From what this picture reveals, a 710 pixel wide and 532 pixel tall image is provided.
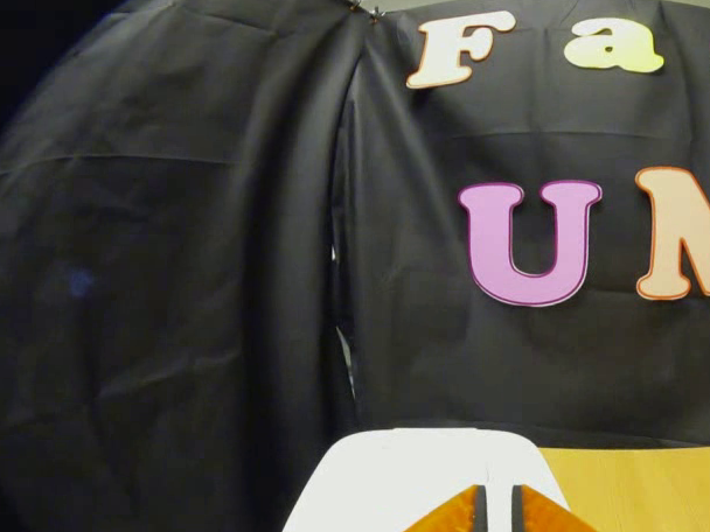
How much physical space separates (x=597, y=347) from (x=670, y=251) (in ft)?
0.848

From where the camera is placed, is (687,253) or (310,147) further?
(310,147)

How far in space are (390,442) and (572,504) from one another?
0.311 meters

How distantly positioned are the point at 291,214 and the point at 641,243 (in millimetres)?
680

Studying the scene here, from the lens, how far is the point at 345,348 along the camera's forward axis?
32.85 inches

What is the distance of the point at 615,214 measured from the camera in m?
0.554

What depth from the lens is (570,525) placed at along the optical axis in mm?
79

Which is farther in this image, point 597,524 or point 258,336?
point 258,336

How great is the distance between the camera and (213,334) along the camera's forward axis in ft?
1.934

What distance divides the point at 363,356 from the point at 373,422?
18.4 cm

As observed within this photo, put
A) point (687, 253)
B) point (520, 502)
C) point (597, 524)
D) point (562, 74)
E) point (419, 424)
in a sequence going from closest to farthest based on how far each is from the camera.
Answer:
point (520, 502)
point (597, 524)
point (687, 253)
point (562, 74)
point (419, 424)

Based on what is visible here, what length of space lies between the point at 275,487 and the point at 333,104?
37.02 inches

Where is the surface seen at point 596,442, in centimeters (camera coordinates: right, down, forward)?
(47.3, 41.4, 56.4)

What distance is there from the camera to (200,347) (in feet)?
1.861

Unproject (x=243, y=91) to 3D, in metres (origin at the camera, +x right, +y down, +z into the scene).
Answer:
(-0.253, -0.380, 0.636)

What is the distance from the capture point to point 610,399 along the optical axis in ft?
1.831

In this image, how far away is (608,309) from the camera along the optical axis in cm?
56.7

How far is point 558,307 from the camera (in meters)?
0.628

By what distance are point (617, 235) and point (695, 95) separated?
398mm

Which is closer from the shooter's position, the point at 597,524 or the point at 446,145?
the point at 597,524

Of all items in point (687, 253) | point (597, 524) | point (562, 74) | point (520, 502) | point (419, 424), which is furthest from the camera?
point (419, 424)

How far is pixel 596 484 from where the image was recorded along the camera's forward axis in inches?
15.27

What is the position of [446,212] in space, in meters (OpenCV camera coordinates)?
(0.186, -0.129, 0.766)
